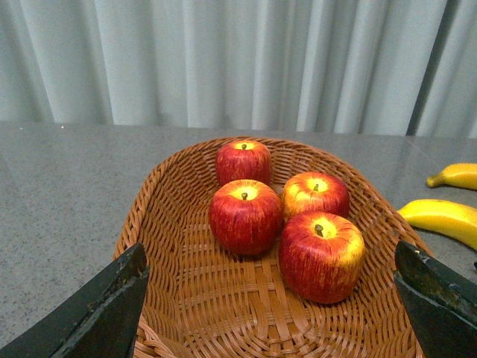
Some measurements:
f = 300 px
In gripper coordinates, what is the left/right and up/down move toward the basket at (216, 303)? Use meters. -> left: 0.027 m, down: 0.137 m
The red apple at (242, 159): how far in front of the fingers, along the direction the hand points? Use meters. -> approximately 0.230 m
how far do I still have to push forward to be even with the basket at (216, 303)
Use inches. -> approximately 3.3 in
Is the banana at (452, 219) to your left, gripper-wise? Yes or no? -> no
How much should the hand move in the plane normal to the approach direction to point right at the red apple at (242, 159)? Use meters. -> left: 0.004 m, down: 0.077 m
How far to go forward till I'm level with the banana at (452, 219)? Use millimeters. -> approximately 192 mm
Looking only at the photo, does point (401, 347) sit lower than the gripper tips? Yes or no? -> yes
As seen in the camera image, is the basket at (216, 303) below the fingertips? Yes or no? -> yes
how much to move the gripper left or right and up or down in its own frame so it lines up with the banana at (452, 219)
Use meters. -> right: 0.235 m, down: 0.133 m
